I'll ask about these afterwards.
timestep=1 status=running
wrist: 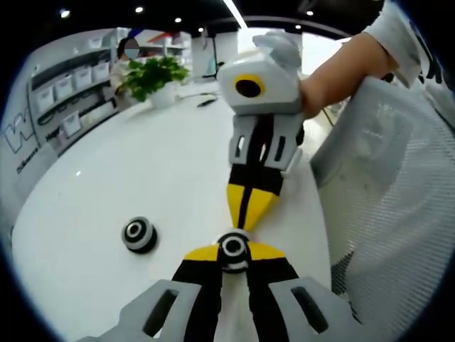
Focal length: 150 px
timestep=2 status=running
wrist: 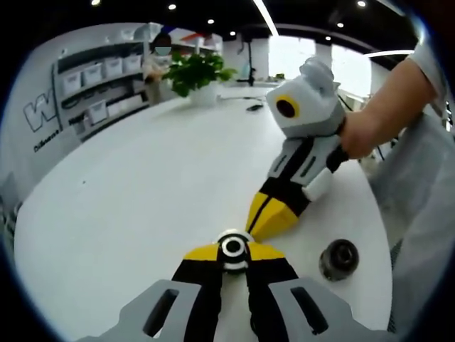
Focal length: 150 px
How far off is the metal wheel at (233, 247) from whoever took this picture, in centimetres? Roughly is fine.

12 centimetres

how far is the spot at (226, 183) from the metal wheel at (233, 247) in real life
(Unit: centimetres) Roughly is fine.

11 centimetres

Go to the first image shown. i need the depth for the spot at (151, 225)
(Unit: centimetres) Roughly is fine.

14 centimetres

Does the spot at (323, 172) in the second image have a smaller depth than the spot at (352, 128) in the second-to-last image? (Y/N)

Y

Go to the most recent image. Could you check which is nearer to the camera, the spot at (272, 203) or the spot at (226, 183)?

the spot at (272, 203)

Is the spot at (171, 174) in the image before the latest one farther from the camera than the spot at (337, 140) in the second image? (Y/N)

Y

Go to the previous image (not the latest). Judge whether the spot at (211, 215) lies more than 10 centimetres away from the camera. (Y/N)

Y

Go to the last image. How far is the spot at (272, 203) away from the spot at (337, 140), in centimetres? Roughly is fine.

9 centimetres

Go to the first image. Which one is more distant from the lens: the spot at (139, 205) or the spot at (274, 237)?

the spot at (139, 205)

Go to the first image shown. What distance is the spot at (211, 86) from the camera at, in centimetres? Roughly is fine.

115 centimetres

